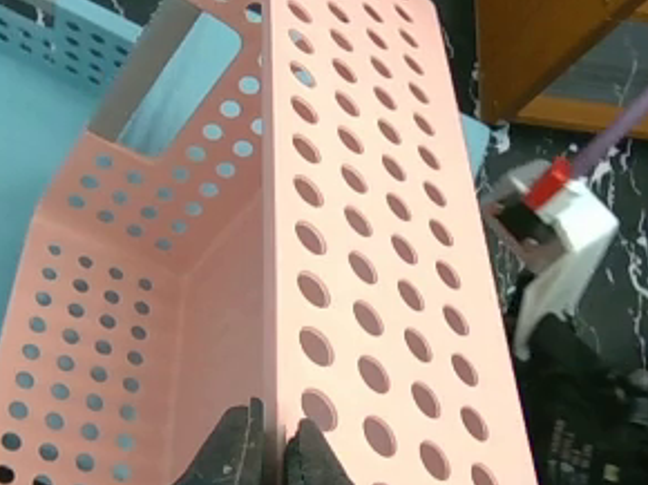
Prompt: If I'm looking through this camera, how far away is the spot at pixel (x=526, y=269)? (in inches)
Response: Approximately 15.2 in

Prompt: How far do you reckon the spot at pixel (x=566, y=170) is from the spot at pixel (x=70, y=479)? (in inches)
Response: Approximately 8.4 in

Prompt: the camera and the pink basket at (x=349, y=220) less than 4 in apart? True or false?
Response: False

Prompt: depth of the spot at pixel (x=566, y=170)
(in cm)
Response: Approximately 34.1 cm

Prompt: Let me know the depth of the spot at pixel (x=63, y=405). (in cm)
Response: Approximately 29.6 cm

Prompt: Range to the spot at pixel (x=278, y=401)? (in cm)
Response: Approximately 13.8 cm

